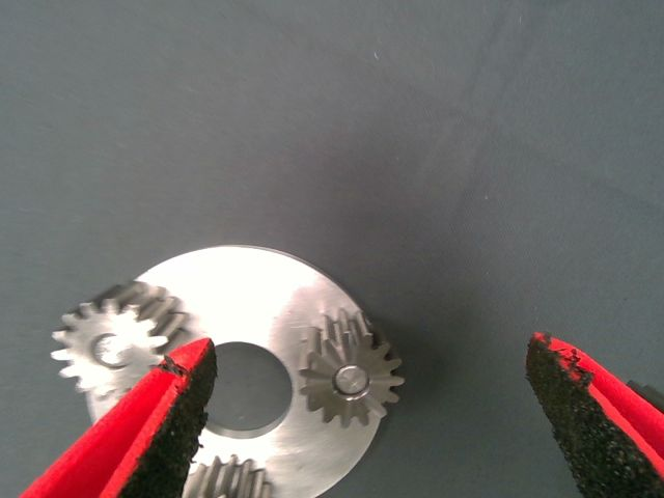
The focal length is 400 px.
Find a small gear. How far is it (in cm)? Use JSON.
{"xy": [347, 368], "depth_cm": 15.4}
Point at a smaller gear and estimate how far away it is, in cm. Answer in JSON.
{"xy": [114, 334], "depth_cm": 14.9}
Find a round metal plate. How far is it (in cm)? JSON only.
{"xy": [256, 296], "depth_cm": 17.6}
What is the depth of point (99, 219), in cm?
17.3
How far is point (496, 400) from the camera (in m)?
0.203
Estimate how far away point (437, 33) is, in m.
0.171
